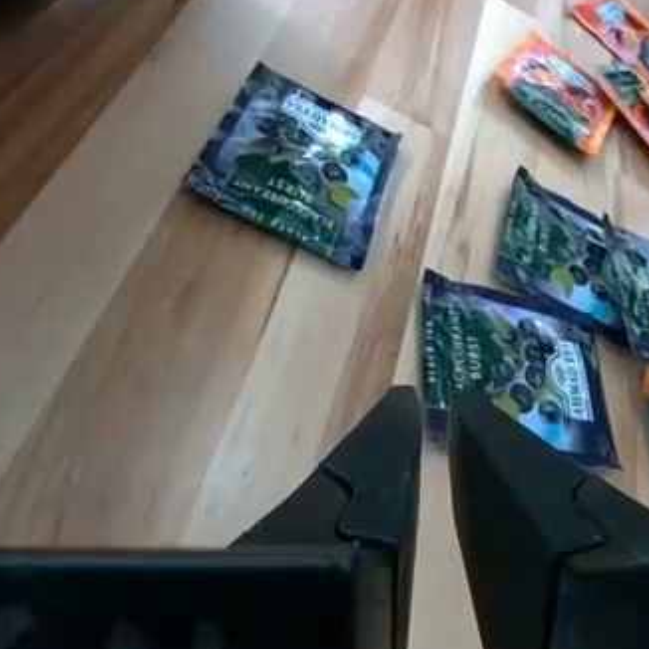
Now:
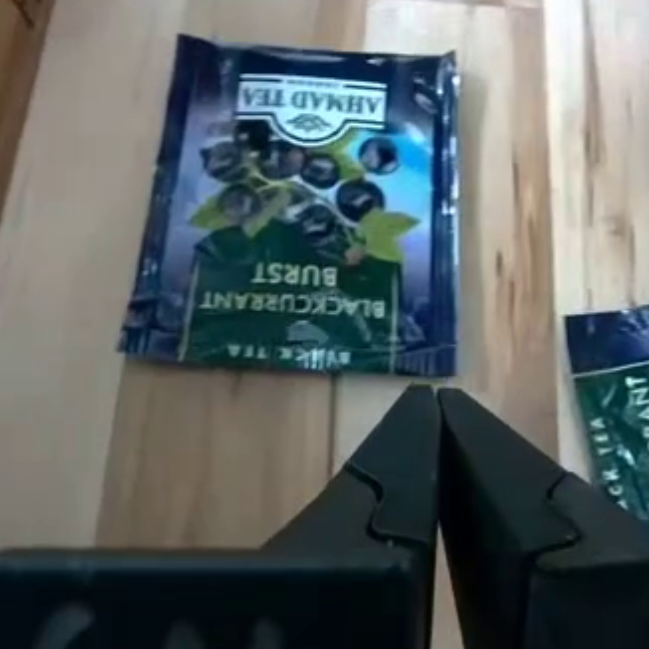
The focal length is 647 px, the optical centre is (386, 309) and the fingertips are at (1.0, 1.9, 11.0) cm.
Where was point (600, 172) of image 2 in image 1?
[460, 219]
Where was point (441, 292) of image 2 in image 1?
[365, 230]
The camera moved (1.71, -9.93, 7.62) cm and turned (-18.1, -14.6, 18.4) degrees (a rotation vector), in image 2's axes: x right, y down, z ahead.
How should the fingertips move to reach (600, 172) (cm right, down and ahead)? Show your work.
In image 1: (460, 219)
Lens distortion: small
Corrected for the turn = (460, 219) rotated by (18.1, 14.6, -18.4) degrees = (577, -70)
Shift in y = -70 - 172 = -242 px
Pixels from centre = -70 - 309 = -379 px
Depth = (focal length * move down - pixels from centre * move ahead) / shift = (647 * (-9.93) - (-379) * 7.62) / (-242) = (-6424.71 - (-2887.98)) / (-242) = -3536.73 / (-242) = 14.6 cm
Right of the camera = (x - centre x) * depth / focal length = (600 - 386) * 14.6 / 647 = 4.8 cm
Down from the camera = (y - centre y) * depth / focal length = (172 - 309) * 14.6 / 647 = -3.1 cm
From the fingertips = (right, down, depth) - fingertips = (4.8, -3.1, 14.6) - (1.0, 1.9, 11.0) = (3.8, -5.0, 3.6) cm
If I closed now, would that point be between the fingertips? no
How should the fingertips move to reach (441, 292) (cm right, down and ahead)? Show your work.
In image 1: (365, 230)
Lens distortion: small
Corrected for the turn = (365, 230) rotated by (18.1, 14.6, -18.4) degrees = (474, -11)
Shift in y = -11 - 292 = -303 px
Pixels from centre = -11 - 309 = -320 px
Depth = (focal length * move down - pixels from centre * move ahead) / shift = (647 * (-9.93) - (-320) * 7.62) / (-303) = (-6424.71 - (-2438.4)) / (-303) = -3986.31 / (-303) = 13.2 cm
Right of the camera = (x - centre x) * depth / focal length = (441 - 386) * 13.2 / 647 = 1.1 cm
Down from the camera = (y - centre y) * depth / focal length = (292 - 309) * 13.2 / 647 = -0.3 cm
From the fingertips = (right, down, depth) - fingertips = (1.1, -0.3, 13.2) - (1.0, 1.9, 11.0) = (0.1, -2.2, 2.2) cm
If I closed now, would that point be between the fingertips? no
